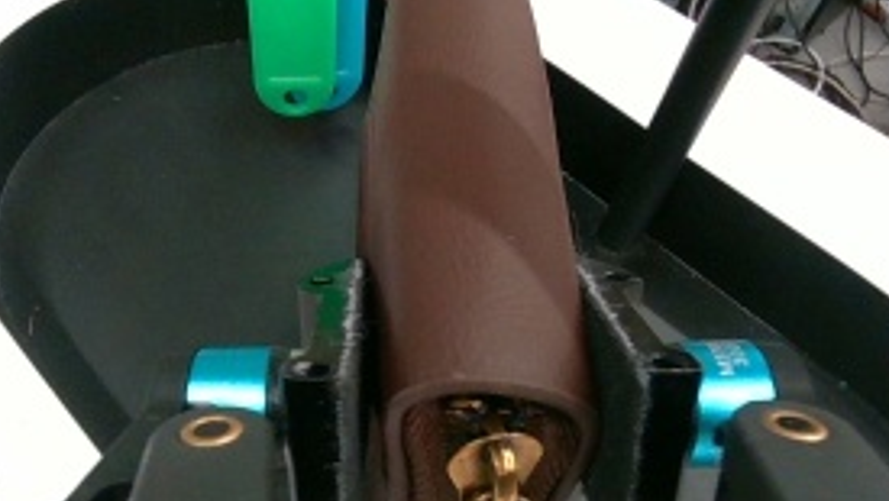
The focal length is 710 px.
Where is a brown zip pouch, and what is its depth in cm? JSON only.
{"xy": [480, 431], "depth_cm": 8.9}
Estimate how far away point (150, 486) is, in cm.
6.3
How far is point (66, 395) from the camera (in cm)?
16.3
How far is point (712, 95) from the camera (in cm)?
15.2
